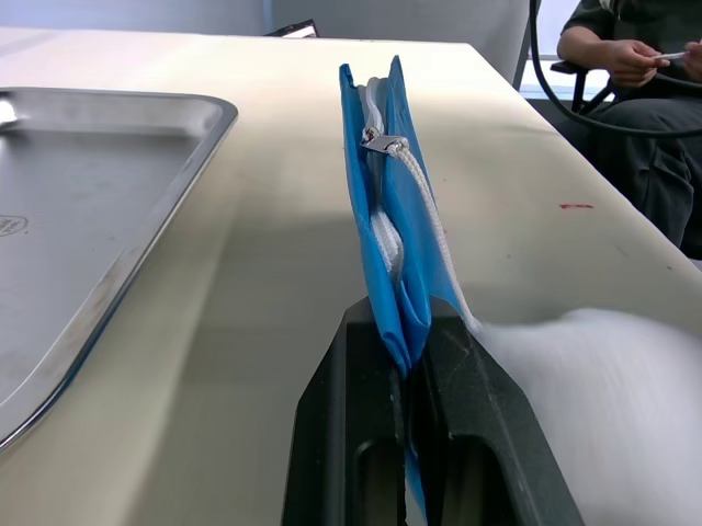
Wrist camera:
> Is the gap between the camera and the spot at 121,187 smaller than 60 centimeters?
Yes
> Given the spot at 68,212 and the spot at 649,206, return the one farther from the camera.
The spot at 649,206
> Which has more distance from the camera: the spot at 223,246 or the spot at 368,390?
The spot at 223,246
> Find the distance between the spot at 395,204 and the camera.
9.1 centimeters
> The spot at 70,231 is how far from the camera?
21.5 centimeters
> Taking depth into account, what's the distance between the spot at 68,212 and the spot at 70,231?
2.2 centimeters
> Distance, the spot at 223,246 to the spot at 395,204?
14.2 centimeters
